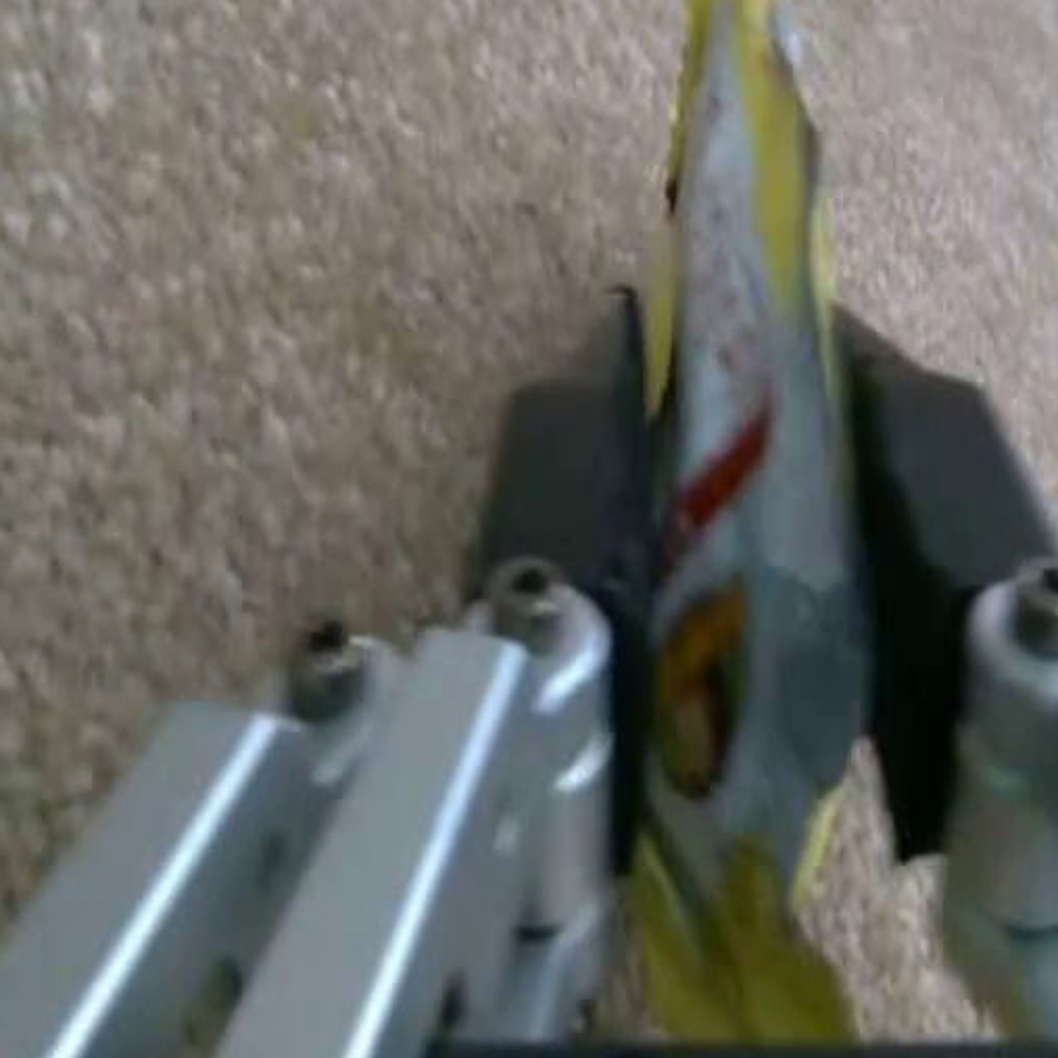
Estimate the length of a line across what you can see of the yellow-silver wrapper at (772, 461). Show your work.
Real size ≈ 2.2 cm
Edge pixels: (653, 463), (853, 461)
Size in pixels = √((853 − 653)² + (463 − 461)²) = 200 px
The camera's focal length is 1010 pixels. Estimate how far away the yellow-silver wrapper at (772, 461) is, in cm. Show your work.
Depth = focal length × real size ÷ size in pixels = 1010 × 2.2 ÷ 200 = 11.1 cm
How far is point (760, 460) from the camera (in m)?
0.108
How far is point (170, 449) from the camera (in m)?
0.107
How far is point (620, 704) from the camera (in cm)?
8.7
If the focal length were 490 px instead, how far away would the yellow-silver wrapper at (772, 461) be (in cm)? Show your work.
Depth = focal length × real size ÷ size in pixels = 490 × 2.2 ÷ 200 = 5.4 cm
